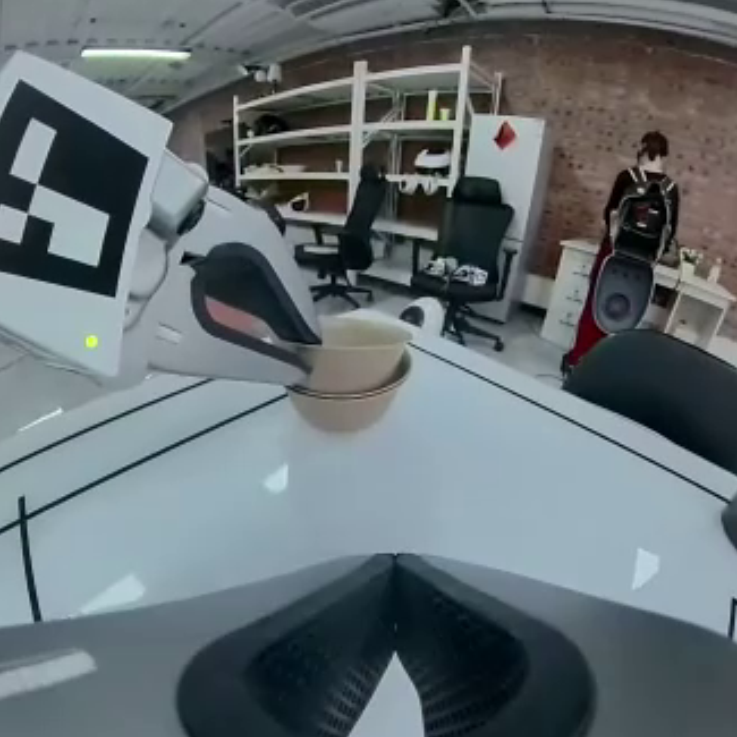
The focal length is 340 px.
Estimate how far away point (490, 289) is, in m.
1.895
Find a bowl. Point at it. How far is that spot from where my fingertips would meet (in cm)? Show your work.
Where the fingertips would meet: at (374, 543), depth ~ 10.7 cm
Bowl: at (329, 411), depth ~ 24.7 cm
Ahead = object depth - fingertip depth = 24.7 - 10.7 = 14.0 cm
Right of the fingertips ~ -4.1 cm
Down from the fingertips ~ -3.2 cm
Total distance = sqrt(ahead**2 + right**2 + down**2) = sqrt(14.0**2 + (-4.1)**2 + (-3.2)**2) = 14.9 cm
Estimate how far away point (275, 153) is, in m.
3.646
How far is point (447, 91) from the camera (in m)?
2.416
